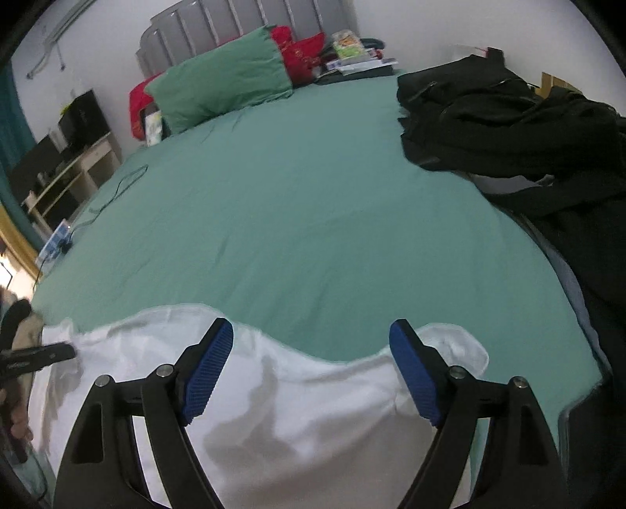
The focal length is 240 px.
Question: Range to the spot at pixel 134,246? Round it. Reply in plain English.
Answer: 0.33 meters or so.

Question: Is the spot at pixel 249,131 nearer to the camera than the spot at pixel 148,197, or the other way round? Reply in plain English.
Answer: The spot at pixel 148,197 is in front.

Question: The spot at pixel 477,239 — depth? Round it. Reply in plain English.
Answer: 0.19 meters.

